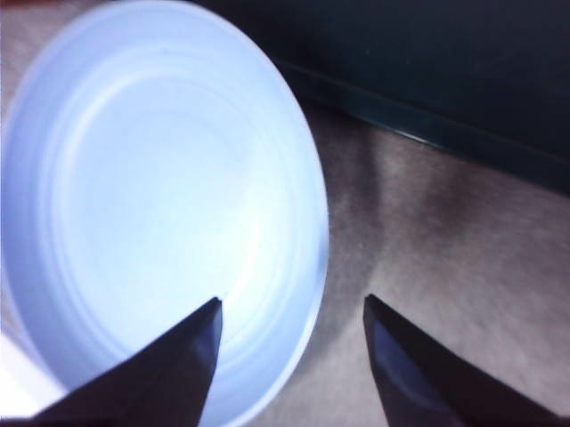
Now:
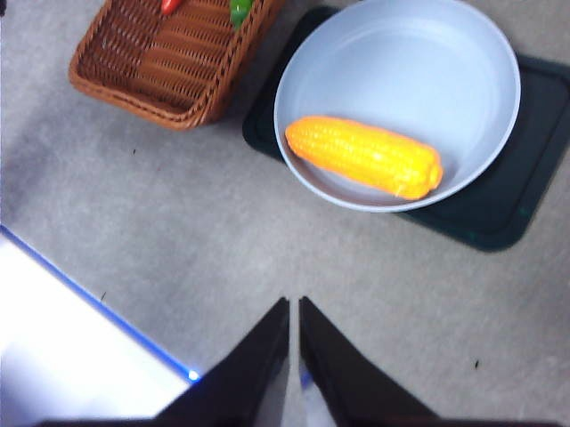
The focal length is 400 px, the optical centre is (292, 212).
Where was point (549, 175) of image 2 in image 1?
out of view
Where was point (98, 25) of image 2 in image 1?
out of view
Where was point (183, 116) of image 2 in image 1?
out of view
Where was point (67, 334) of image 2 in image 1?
out of view
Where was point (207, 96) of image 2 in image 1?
out of view
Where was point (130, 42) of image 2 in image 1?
out of view
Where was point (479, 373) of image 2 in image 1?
out of view
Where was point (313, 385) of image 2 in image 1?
on the gripper
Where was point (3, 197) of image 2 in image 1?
out of view
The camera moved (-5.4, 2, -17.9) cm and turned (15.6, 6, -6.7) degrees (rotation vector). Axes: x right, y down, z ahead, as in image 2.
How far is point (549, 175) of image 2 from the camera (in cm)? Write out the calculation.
In image 1: out of view, so can't triangulate
Estimated depth: about 30.6 cm
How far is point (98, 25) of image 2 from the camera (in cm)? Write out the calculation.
In image 1: out of view, so can't triangulate
Estimated depth: about 43.8 cm
